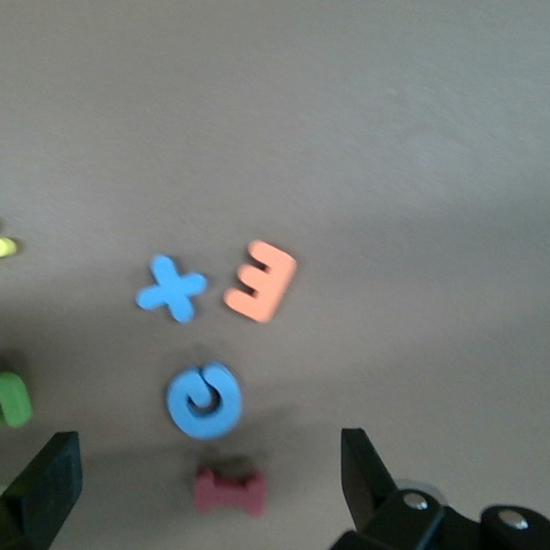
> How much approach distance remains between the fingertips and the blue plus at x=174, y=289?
33 millimeters
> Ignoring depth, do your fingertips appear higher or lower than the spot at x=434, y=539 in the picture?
Higher
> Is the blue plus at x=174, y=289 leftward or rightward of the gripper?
Left
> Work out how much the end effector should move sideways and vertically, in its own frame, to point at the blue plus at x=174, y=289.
17 millimeters left / 51 millimeters up
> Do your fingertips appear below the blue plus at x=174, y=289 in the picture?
Yes
